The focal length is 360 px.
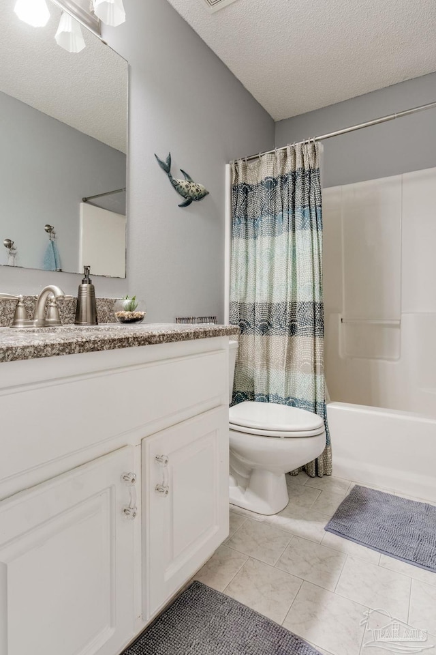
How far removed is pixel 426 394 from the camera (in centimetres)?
226

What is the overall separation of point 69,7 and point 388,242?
2120 mm

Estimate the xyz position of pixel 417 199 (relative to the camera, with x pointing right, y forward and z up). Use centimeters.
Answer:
(128, 229, 82)

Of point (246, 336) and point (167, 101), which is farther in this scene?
point (246, 336)

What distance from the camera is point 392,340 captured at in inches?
94.6

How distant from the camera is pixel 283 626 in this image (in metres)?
1.04

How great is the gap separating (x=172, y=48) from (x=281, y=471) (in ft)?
6.91

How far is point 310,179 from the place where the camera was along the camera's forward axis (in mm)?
1931

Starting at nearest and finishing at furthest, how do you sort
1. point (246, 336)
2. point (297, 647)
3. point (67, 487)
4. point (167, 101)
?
1. point (67, 487)
2. point (297, 647)
3. point (167, 101)
4. point (246, 336)

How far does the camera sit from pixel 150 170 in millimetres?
1640

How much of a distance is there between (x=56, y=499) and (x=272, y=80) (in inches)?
104

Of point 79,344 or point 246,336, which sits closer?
point 79,344

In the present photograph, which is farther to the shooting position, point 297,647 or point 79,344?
point 297,647

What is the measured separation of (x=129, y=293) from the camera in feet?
5.16

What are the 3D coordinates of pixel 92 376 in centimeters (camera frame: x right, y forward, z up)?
(-26, 74, -10)

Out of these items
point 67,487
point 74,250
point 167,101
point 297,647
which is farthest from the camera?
point 167,101

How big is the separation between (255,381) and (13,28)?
181 centimetres

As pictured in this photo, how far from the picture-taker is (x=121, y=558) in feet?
2.65

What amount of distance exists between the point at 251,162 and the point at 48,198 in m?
1.40

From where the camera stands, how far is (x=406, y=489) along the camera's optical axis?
1.75m

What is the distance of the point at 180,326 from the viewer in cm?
123

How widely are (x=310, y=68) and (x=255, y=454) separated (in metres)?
2.31

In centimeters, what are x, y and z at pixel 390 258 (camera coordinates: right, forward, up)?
(117, 241, 46)
